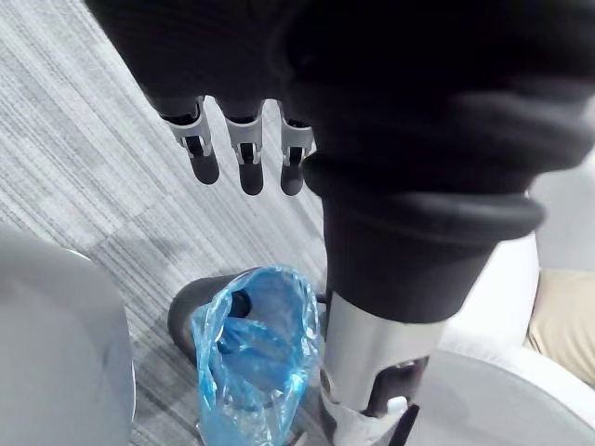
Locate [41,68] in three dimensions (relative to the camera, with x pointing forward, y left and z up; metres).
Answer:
(0.467, 0.446, 0.278)

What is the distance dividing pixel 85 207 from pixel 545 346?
1.09m

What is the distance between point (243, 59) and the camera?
6.9cm

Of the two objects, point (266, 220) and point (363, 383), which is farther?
point (266, 220)

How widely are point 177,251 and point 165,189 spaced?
130 millimetres

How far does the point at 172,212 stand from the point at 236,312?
0.25 m

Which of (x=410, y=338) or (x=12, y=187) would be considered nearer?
(x=410, y=338)

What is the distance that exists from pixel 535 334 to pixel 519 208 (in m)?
0.92

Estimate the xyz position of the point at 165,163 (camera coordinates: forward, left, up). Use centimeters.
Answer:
(57.8, 28.8, 14.1)

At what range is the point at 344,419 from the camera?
0.09 metres

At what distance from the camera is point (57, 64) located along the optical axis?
1.575ft

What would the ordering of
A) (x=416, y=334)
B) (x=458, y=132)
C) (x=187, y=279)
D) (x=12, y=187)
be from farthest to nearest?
(x=187, y=279) > (x=12, y=187) > (x=416, y=334) > (x=458, y=132)

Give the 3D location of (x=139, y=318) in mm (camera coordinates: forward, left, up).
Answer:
(544, 319, -166)

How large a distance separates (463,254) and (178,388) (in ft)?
2.23

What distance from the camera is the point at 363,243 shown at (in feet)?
0.21

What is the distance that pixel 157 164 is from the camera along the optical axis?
1.872ft

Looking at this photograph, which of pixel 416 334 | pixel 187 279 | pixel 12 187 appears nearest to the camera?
pixel 416 334

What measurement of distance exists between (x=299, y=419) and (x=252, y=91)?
854 millimetres

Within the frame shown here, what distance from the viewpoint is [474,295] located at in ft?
1.75

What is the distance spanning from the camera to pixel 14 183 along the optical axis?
443 mm

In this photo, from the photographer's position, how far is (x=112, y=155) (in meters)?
0.52

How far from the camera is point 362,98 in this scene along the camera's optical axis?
0.05 meters

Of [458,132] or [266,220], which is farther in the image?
[266,220]
